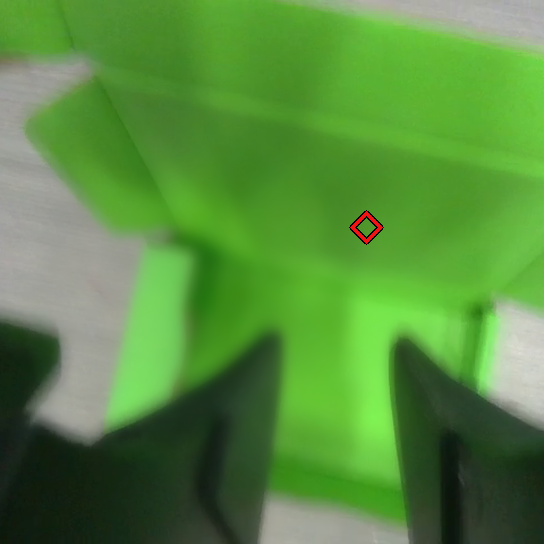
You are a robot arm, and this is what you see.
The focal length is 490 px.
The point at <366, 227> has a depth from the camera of 5.7 in.
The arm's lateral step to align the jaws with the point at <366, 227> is 0.4 in right.
